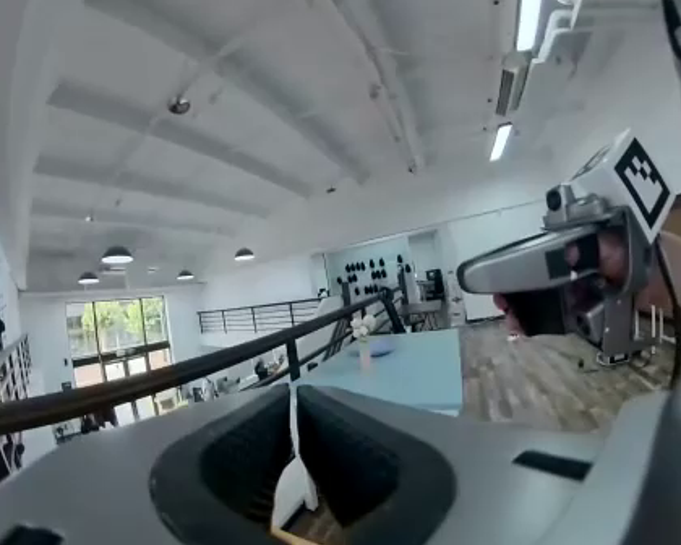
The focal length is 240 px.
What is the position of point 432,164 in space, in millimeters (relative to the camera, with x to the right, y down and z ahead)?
(2083, -2341, 5139)

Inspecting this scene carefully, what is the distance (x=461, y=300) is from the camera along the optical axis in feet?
16.980

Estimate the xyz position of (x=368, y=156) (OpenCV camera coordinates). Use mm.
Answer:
(634, -2348, 4755)

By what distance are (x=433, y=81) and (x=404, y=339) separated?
3187mm

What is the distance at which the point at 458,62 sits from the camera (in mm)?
2357

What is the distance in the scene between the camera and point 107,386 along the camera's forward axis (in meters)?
0.522

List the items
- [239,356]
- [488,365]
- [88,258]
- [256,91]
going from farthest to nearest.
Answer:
[88,258], [488,365], [256,91], [239,356]

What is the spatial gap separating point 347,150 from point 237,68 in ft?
8.701

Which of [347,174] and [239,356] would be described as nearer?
[239,356]

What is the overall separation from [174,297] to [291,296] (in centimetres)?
365.8

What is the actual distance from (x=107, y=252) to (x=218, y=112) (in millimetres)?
2868

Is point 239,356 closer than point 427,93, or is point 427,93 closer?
point 239,356

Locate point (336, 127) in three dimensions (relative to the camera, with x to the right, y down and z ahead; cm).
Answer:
(0.3, -233.8, 361.5)

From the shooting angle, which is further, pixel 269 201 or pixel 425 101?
pixel 269 201

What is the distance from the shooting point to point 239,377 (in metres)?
8.126

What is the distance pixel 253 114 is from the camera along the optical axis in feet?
9.656

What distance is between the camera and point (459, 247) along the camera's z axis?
5.151 metres

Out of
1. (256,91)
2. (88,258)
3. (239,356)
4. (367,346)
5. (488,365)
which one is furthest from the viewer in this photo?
(88,258)

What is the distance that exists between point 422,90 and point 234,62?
2.429 meters

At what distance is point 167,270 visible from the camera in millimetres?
6079

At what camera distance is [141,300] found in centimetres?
571.5

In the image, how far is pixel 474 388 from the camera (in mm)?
2417

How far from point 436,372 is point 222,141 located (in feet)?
13.738
